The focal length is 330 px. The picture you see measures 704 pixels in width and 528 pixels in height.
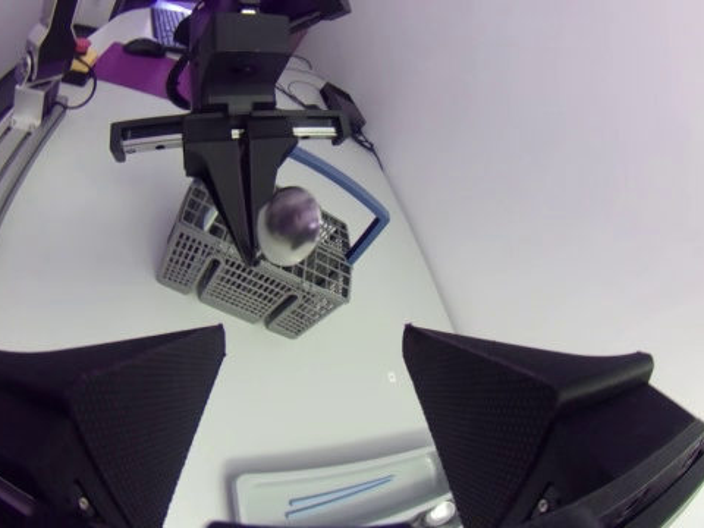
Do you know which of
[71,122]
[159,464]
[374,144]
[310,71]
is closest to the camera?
[159,464]

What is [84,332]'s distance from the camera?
0.267 meters

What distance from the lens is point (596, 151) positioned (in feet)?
1.776

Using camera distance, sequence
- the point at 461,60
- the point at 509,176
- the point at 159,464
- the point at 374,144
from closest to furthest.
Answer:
the point at 159,464 < the point at 509,176 < the point at 461,60 < the point at 374,144

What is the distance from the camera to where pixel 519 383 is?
0.054 meters

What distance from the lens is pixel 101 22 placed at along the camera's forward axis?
1.691 m

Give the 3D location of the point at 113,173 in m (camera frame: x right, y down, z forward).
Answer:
(-0.359, -0.135, 0.398)

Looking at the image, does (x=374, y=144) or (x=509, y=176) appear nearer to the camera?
(x=509, y=176)

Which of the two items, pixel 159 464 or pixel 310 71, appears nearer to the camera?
pixel 159 464

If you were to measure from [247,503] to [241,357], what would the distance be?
184mm

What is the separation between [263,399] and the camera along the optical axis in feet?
1.230

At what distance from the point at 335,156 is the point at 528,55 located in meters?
0.634

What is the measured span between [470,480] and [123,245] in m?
0.440

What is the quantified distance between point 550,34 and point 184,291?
101.5cm

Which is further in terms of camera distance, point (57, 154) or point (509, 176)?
point (509, 176)

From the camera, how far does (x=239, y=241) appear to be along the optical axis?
0.185m

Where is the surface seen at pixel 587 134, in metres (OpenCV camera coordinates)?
(0.528, -0.272, 0.558)

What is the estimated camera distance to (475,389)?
0.068 meters

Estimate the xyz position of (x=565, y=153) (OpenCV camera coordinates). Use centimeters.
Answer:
(48.2, -23.5, 60.2)

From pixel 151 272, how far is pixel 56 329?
0.149 meters

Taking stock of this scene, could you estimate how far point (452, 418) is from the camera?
0.256 ft

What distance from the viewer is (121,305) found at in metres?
0.315

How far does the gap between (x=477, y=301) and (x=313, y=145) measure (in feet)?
1.903
